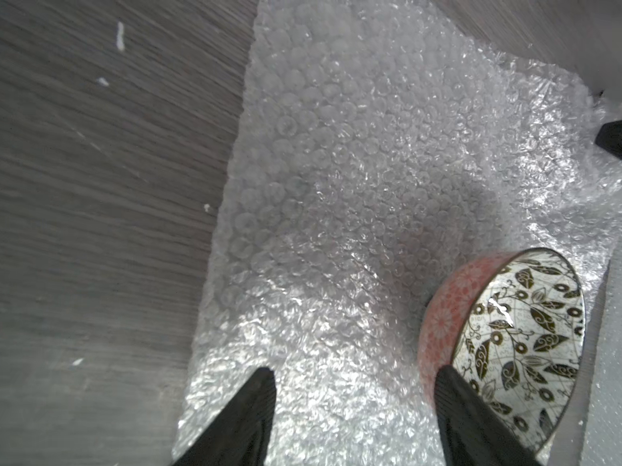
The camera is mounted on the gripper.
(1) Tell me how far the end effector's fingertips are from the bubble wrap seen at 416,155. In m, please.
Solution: 0.125 meters away.
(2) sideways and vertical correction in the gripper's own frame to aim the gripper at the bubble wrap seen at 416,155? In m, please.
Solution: Move the gripper 0.042 meters right and 0.053 meters up.
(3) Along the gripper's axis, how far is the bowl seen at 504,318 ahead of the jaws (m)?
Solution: Something like 0.083 meters.
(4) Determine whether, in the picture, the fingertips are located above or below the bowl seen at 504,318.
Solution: In the picture, the fingertips are below the bowl seen at 504,318.
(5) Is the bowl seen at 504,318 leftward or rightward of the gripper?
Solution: Right, that's it.
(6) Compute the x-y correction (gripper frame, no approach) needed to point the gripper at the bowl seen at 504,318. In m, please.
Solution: Aligning the claw with the bowl seen at 504,318 in the gripper's own frame takes 0.112 meters right and 0.050 meters down.
